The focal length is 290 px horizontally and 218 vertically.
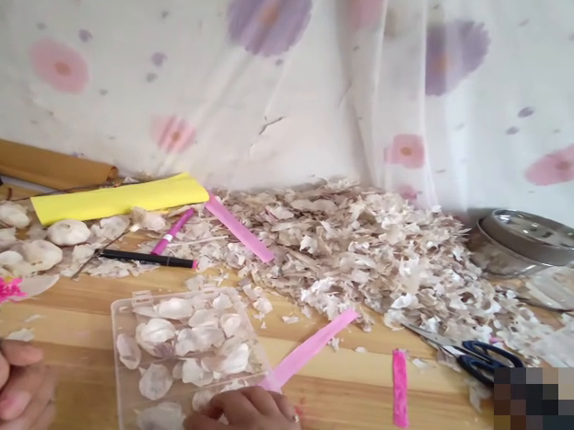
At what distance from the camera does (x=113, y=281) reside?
31.7cm

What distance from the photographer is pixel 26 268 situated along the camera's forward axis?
26.7 cm

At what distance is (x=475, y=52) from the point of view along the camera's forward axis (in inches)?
16.86

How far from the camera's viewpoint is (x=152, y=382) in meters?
0.228

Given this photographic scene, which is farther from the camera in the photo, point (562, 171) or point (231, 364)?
point (562, 171)

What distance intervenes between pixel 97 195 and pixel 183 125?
195mm

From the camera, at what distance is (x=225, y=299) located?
0.347 m

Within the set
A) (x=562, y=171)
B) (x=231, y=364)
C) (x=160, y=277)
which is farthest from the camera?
(x=562, y=171)

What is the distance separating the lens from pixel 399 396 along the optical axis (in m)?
0.322

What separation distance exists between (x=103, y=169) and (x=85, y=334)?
1.198 feet

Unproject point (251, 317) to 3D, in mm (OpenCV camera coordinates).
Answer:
(-44, 171, 342)

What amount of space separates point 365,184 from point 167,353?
0.472m

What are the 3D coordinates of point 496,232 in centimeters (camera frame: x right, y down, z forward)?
(35.0, 4.7, 57.3)

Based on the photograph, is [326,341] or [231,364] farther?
[326,341]

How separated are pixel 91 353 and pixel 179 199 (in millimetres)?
322

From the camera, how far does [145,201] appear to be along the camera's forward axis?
17.25 inches

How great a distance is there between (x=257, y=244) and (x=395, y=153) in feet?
0.923

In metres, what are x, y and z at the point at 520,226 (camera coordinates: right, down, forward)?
(0.431, 0.037, 0.643)

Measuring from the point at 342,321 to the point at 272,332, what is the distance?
10.0 cm

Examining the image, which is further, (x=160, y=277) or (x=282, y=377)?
(x=160, y=277)

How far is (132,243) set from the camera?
1.255 ft

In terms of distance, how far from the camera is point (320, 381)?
30.0 cm

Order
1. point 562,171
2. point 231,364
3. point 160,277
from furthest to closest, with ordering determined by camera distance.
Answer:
1. point 562,171
2. point 160,277
3. point 231,364
